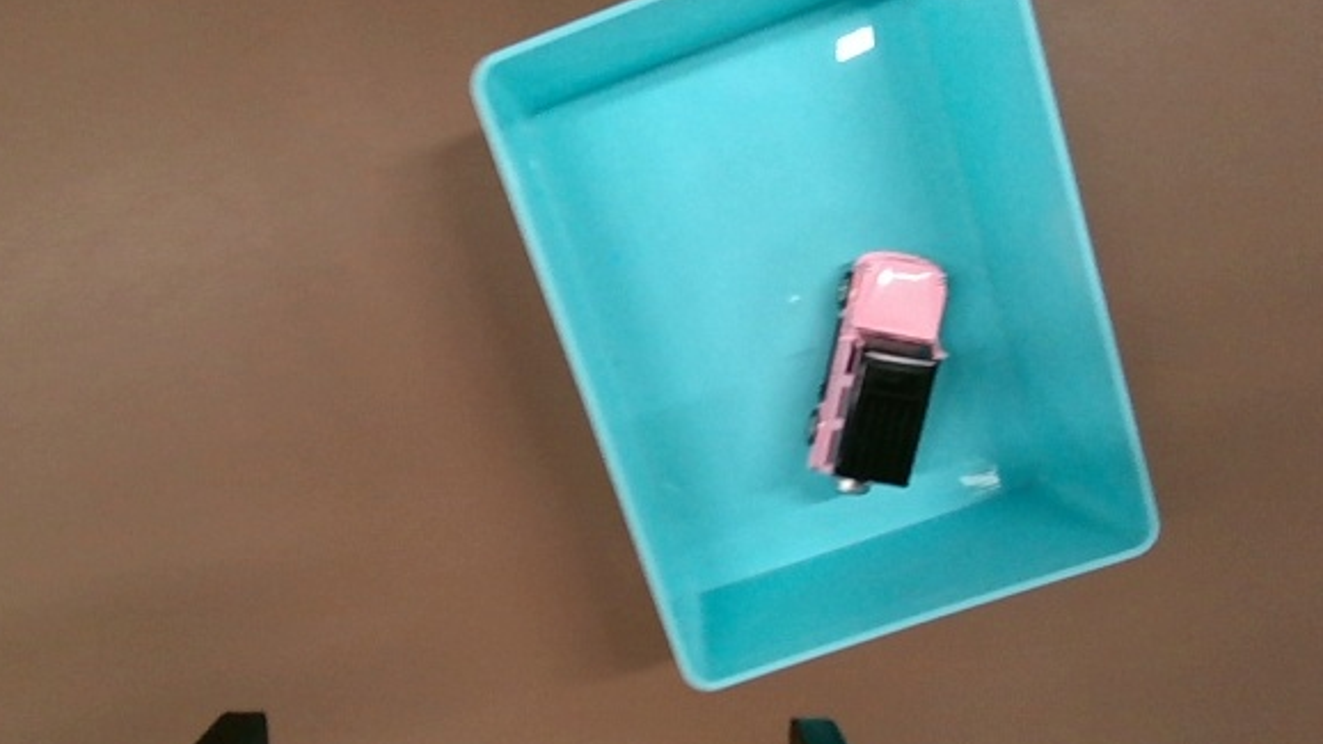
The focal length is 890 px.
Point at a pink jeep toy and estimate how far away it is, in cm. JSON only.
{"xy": [868, 417], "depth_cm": 46.6}
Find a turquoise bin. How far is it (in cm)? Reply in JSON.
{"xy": [832, 97], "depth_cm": 48.1}
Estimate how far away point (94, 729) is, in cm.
56.3
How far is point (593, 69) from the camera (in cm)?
43.8
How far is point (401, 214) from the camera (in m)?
0.501
